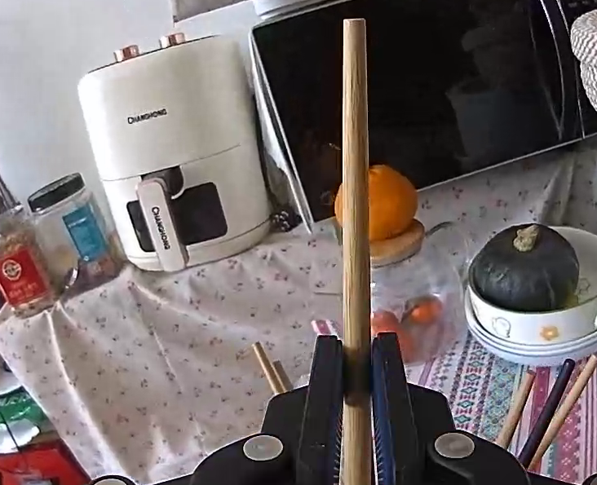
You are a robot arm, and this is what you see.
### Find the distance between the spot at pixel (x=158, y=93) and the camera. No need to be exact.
It's roughly 58 cm from the lens.

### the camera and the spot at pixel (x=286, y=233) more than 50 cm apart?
Yes.

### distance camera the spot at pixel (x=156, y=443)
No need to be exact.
Approximately 68 cm.

